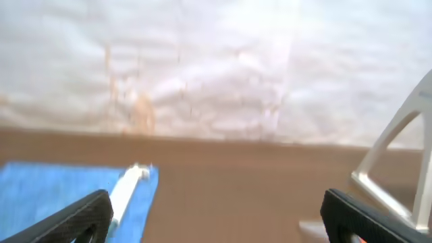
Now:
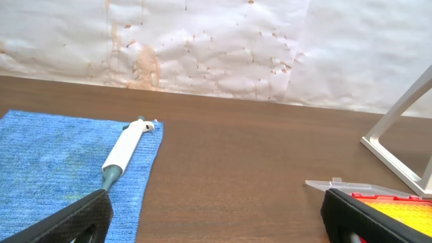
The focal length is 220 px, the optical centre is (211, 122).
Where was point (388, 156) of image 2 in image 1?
[378, 191]
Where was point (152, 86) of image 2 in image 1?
[148, 130]
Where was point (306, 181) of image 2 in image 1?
[300, 222]
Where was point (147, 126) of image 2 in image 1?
[143, 173]
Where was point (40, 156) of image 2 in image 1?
[37, 208]
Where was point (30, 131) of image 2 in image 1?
[27, 183]
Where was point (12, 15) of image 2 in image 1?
[19, 73]
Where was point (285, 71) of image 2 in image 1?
[273, 112]
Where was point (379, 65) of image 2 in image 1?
[359, 103]
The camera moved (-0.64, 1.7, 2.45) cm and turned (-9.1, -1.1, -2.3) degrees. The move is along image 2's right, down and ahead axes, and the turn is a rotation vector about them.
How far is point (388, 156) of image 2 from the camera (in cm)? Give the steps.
Match in image 1: (378, 191)
Lens distortion: small
Corrected for the turn = (378, 191) rotated by (9.1, 1.1, 2.3) degrees = (376, 161)
Shift in x = 376 − 388 = -12 px
Pixels from centre = 376 − 211 = 165 px
Depth = (focal length × move right − pixels from centre × move ahead) ÷ shift = (220 × (-0.64) − 165 × 2.45) ÷ (-12) = (-140.8 − 404.25) ÷ (-12) = -545.05 ÷ (-12) = 45.4 cm
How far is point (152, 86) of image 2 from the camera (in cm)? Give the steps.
Match in image 1: (148, 130)
Lens distortion: small
Corrected for the turn = (148, 130) rotated by (9.1, 1.1, 2.3) degrees = (153, 93)
Shift in y = 93 − 86 = 7 px, too small to triangulate
Depth ≈ 61.2 cm
